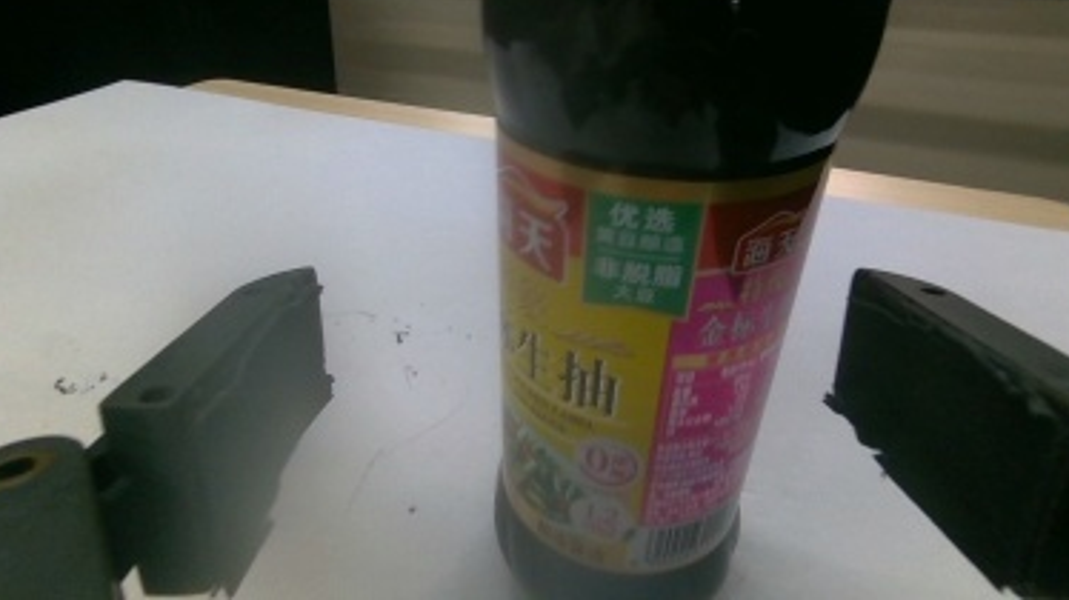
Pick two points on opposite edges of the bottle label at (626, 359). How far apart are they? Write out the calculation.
Real size ≈ 5.3 cm
Edge pixels: (505, 348), (769, 372)
Apparent size = √((769 − 505)² + (372 − 348)²) = 265 px
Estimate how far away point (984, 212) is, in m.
0.424
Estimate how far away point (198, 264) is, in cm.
32.5
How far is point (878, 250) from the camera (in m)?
0.340
